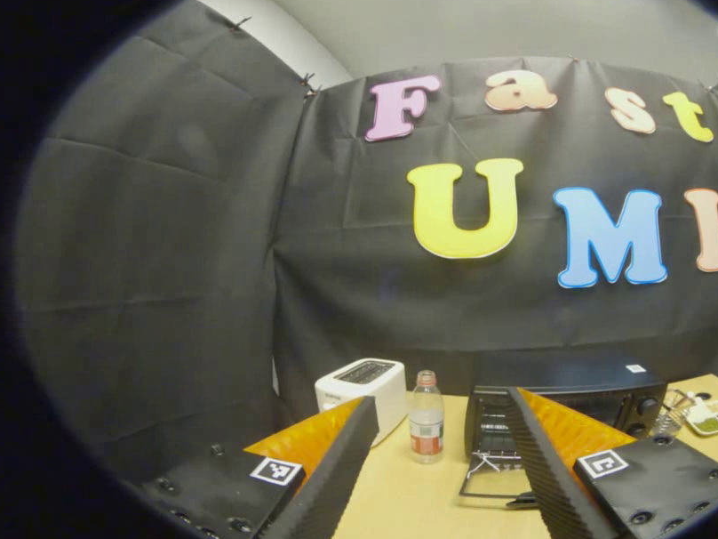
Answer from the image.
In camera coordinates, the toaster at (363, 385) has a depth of 51.0 cm.
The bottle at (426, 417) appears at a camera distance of 42.3 cm.
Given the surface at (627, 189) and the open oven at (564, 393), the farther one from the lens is the surface at (627, 189).
